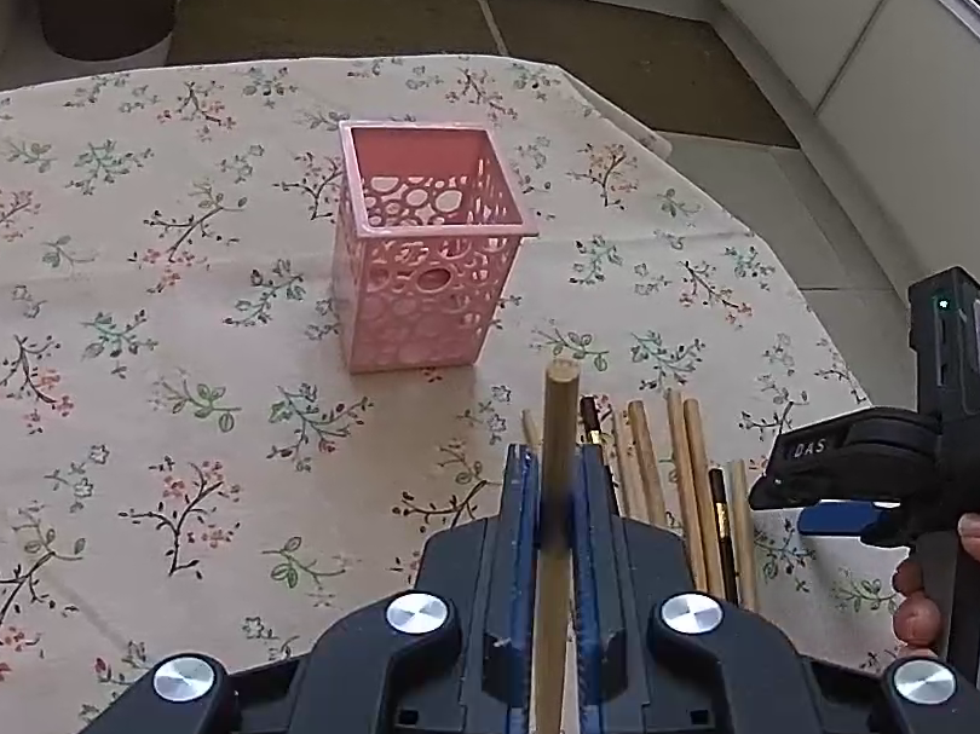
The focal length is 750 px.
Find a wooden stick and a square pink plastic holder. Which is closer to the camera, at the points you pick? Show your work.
Wooden stick: at (563, 376), depth ≈ 13.2 cm
Square pink plastic holder: at (422, 235), depth ≈ 29.9 cm
Comparison: 13.2 < 29.9
Answer: wooden stick
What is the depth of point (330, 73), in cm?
49.1
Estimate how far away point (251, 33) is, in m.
0.957
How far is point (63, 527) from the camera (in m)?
0.253
